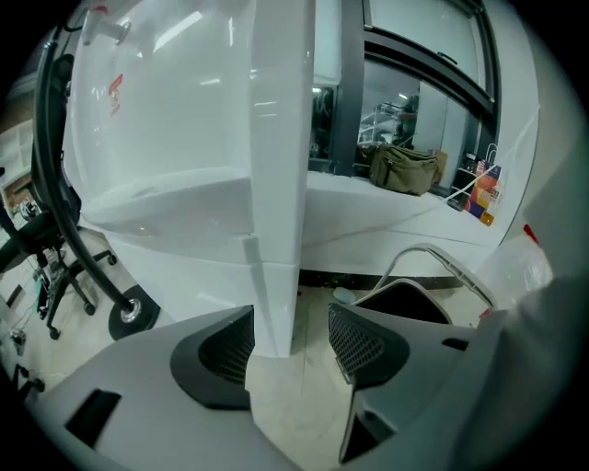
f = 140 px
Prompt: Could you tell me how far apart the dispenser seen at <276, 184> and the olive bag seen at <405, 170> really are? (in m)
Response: roughly 0.51 m

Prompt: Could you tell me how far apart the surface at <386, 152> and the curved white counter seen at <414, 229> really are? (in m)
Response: roughly 0.27 m

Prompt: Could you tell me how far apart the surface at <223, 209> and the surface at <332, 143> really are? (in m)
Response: roughly 0.59 m

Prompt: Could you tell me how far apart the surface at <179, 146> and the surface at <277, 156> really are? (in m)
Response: roughly 0.08 m

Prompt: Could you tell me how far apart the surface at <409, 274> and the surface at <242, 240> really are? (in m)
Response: roughly 0.64 m

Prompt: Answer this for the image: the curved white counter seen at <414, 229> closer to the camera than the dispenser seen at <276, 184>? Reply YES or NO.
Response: NO

